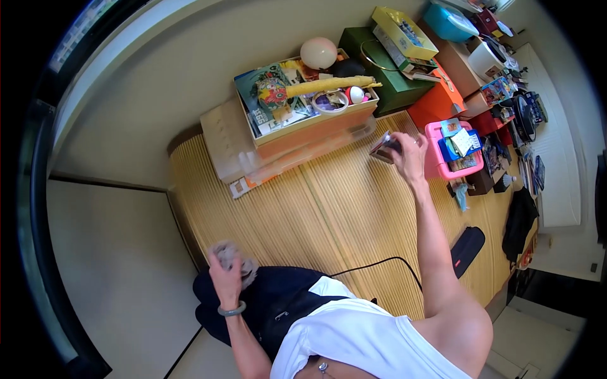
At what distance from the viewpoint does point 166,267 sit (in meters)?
1.27

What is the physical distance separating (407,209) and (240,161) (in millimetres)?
559

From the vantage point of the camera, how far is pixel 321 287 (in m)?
0.49

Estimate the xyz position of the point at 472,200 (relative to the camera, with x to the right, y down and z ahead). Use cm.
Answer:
(70.7, 0.6, 65.8)

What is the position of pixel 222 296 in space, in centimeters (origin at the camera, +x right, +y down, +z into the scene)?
(-19.2, 20.3, 34.1)

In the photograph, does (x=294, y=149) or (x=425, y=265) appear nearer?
(x=425, y=265)

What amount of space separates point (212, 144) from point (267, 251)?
384 mm

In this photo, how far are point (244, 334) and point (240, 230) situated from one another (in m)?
0.32

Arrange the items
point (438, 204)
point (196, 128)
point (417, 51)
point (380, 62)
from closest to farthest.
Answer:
point (417, 51) < point (380, 62) < point (196, 128) < point (438, 204)

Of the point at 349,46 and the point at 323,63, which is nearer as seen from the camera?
the point at 323,63

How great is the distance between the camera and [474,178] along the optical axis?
23.56 inches

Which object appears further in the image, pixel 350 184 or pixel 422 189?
pixel 350 184

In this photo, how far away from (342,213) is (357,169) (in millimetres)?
150

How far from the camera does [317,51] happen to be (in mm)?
387

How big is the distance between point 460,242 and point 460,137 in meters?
0.42

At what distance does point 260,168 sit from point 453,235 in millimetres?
777

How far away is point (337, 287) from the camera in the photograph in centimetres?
50.6

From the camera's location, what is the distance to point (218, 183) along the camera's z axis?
0.55 m

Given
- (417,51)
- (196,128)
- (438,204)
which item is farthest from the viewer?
(438,204)

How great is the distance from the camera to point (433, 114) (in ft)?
1.75

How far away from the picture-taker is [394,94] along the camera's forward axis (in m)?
0.42

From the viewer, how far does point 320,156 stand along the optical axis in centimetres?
60.3

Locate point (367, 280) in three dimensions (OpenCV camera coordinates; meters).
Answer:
(0.185, 0.280, 0.613)
